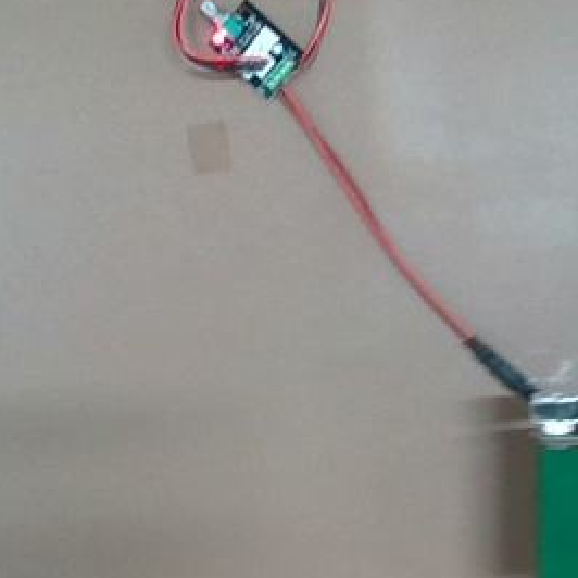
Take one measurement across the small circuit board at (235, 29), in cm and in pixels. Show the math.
Physical span: about 6.6 cm
Opposite edges: (207, 1), (285, 79)
Span in pixels = sqrt((285 - 207)^2 + (79 - 1)^2) = 110 px
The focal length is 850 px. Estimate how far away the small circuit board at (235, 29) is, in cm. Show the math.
Depth = focal length * physical span / span in pixels = 850 * 6.6 / 110 = 51.0 cm
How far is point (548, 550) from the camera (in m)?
0.478
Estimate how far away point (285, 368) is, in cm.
53.3
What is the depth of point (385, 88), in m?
0.507
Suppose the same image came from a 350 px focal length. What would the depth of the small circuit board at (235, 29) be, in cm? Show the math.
Depth = focal length * physical span / span in pixels = 350 * 6.6 / 110 = 21.0 cm
